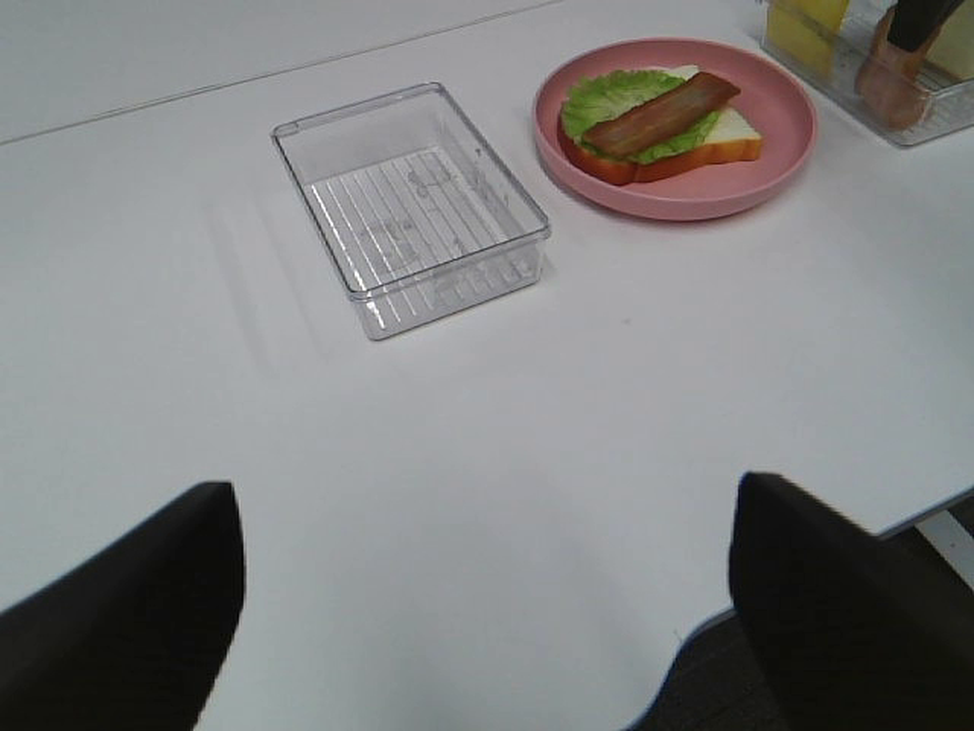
- Planning a pinch grasp on the sandwich at (x=647, y=125): how wide is it? A rough figure will do.
- 134 mm.
- Estimate the distance from the camera to the plate at (x=776, y=105). A rough figure will do.
- 590 mm.
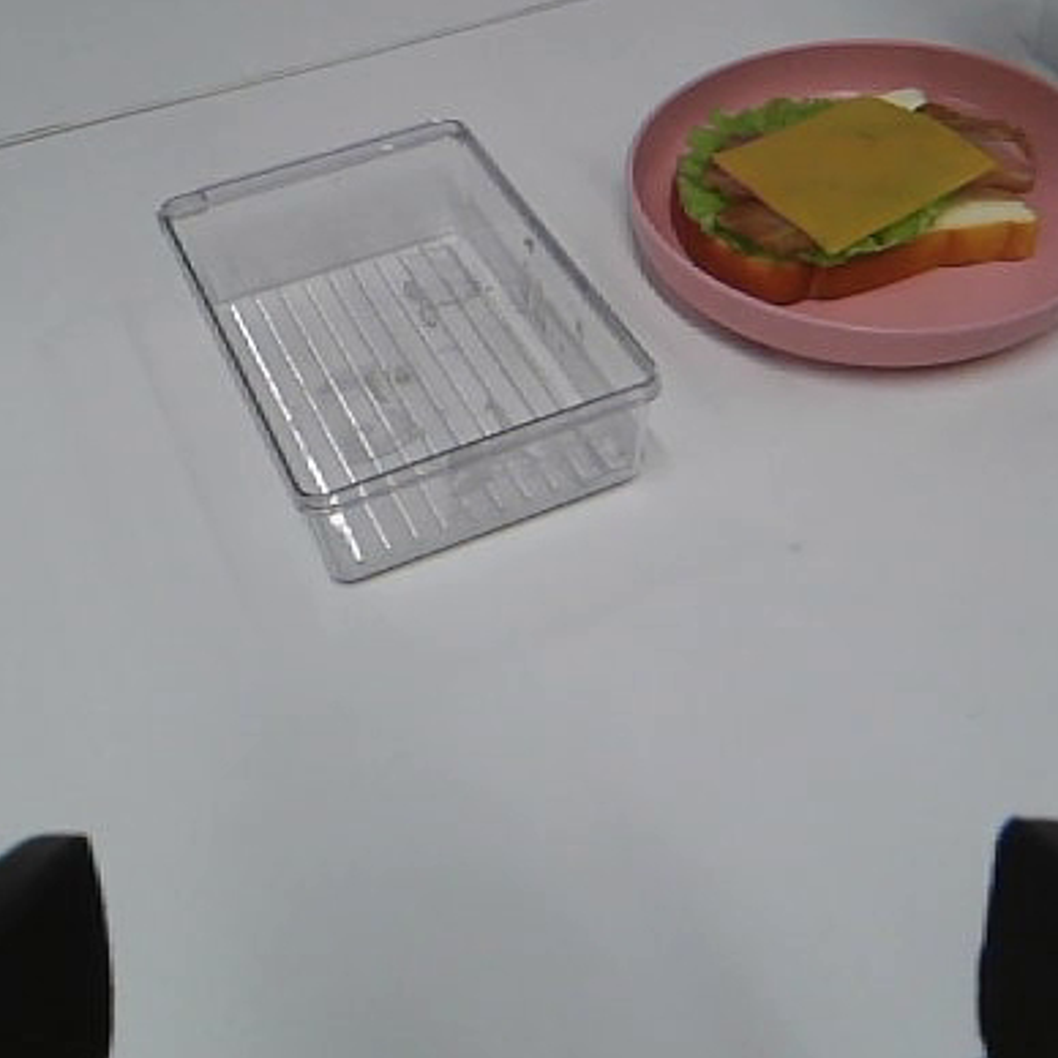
- Estimate the distance from the camera to the sandwich at (x=827, y=197). A rough figure will do.
- 555 mm.
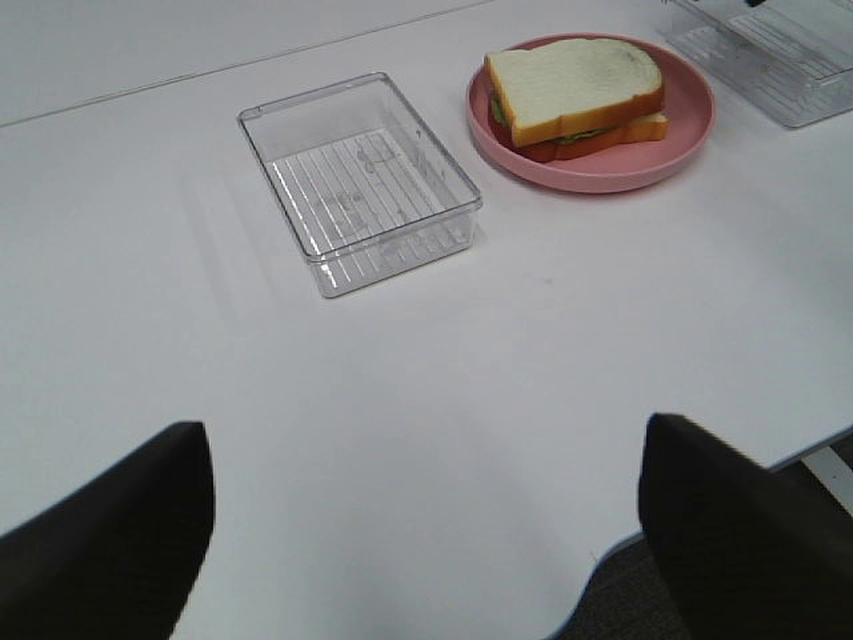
- Estimate the distance from the camera to the plate at (x=623, y=167). A rough figure will do.
- 547 mm.
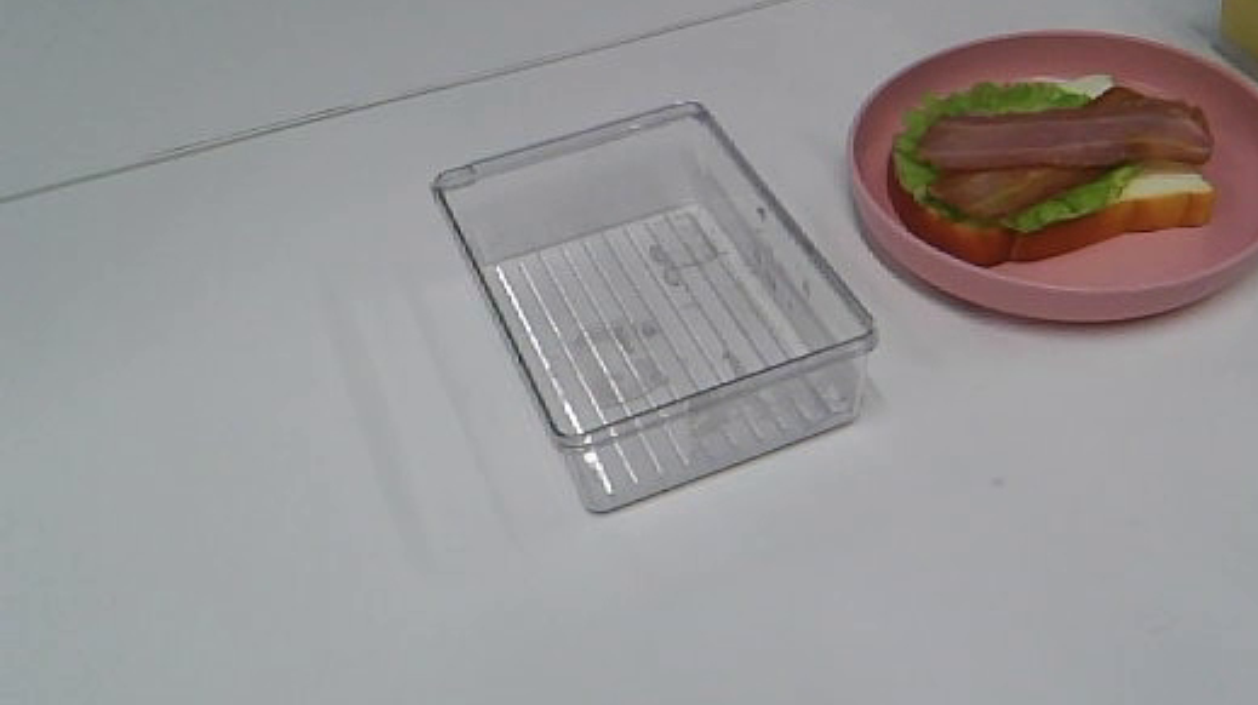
- Estimate the distance from the camera to the sandwich at (x=1031, y=170). A rough figure will do.
- 547 mm.
